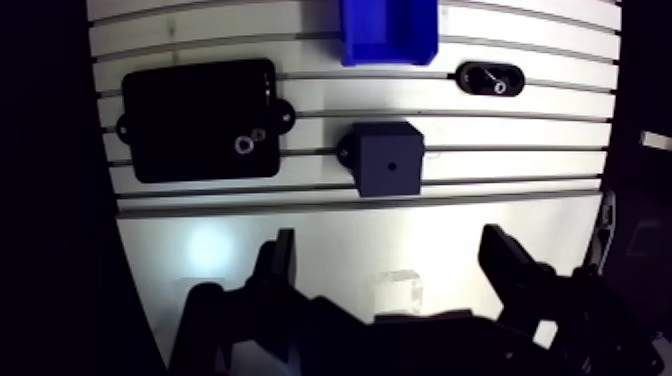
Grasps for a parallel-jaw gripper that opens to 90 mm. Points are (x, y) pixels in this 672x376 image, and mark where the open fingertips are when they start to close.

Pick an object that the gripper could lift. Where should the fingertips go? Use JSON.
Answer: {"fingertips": [[498, 104], [501, 59]]}

